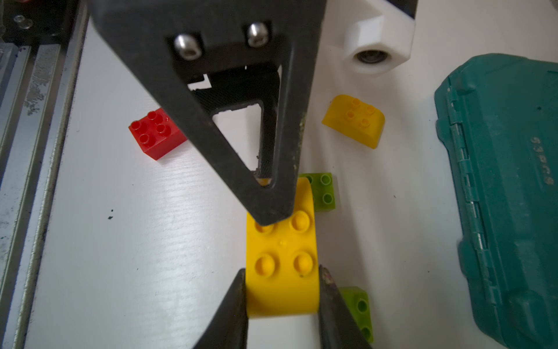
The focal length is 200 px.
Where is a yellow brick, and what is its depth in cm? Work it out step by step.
Location: (282, 251)
Edge pixels: (246, 249), (316, 245)
Apparent size = √((316 - 246)² + (249 - 245)²) = 70 px
Real size ≈ 3.2 cm
Depth = focal length × real size / apparent size = 200 × 3.2 / 70 = 9.1 cm
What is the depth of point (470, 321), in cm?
16.9
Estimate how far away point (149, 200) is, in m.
0.18
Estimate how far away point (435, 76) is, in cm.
24.4
